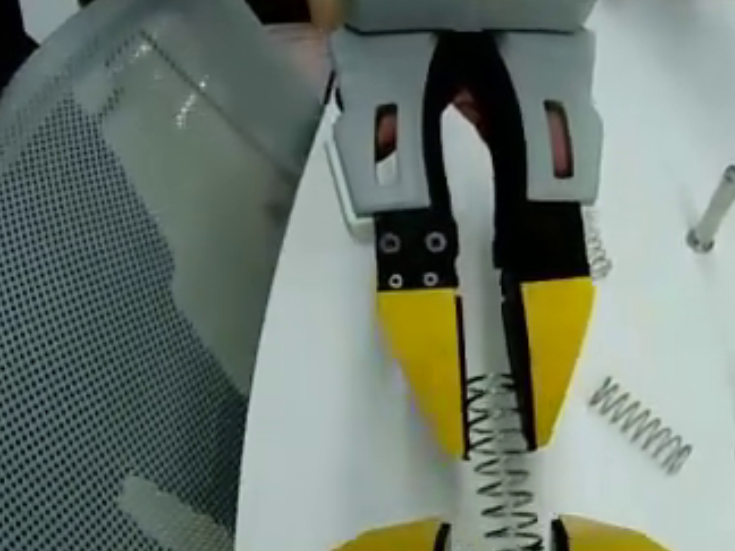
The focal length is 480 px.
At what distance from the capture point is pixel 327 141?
1.073ft

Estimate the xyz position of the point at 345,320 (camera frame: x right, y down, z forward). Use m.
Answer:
(-0.011, 0.022, 0.242)

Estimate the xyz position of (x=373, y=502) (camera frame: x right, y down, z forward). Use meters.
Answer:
(-0.001, 0.094, 0.187)

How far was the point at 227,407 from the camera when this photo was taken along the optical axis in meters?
0.247

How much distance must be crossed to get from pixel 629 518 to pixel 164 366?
0.224 metres

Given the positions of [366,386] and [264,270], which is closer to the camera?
[366,386]

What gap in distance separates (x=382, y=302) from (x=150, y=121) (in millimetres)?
192

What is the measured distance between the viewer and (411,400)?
8.25 inches

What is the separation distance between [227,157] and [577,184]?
0.725 ft

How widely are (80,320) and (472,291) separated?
192mm

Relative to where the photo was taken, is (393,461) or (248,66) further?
(248,66)

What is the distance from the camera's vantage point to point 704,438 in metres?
0.165

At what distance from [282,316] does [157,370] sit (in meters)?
0.072

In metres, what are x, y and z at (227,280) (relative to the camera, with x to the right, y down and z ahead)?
(-0.080, 0.001, 0.268)

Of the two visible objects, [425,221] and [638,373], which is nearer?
[425,221]

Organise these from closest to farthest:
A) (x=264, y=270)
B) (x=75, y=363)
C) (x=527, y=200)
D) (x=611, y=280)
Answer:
(x=527, y=200) → (x=75, y=363) → (x=611, y=280) → (x=264, y=270)

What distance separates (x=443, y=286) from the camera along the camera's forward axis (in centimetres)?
12.7

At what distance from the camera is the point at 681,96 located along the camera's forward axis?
30.1cm

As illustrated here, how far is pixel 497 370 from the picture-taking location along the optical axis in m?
0.209

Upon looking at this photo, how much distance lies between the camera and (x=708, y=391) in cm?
17.6

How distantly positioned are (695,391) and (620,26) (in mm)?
371

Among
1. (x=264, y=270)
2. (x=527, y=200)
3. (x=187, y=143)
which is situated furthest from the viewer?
(x=264, y=270)

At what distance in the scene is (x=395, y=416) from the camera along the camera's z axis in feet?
0.679
